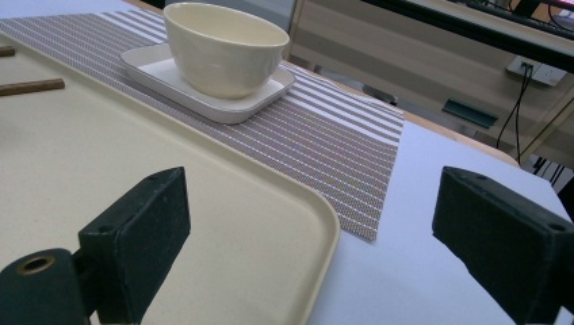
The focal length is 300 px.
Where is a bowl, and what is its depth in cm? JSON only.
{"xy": [228, 44], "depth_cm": 24.2}
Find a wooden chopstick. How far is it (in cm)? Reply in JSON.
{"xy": [18, 88], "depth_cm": 22.3}
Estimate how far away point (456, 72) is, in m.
1.210
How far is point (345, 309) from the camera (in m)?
0.156
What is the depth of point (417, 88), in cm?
130.8
